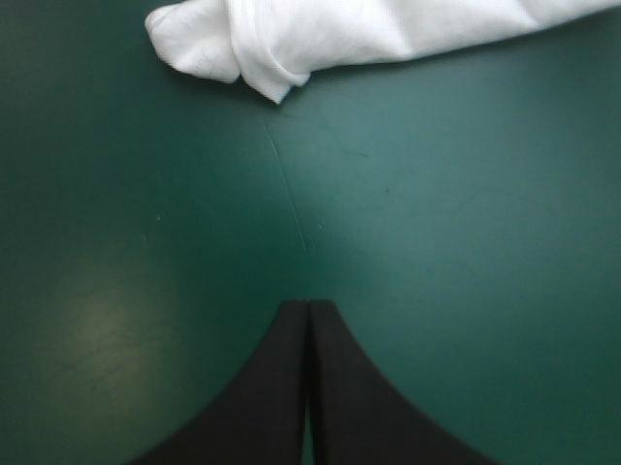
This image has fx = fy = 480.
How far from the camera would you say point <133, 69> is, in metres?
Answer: 0.264 m
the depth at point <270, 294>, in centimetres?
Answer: 26.3 cm
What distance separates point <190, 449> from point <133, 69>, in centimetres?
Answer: 24.3 cm
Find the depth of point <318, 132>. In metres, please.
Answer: 0.264 m
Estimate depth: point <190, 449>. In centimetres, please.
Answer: 6.1 cm
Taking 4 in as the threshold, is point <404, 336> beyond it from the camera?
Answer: Yes
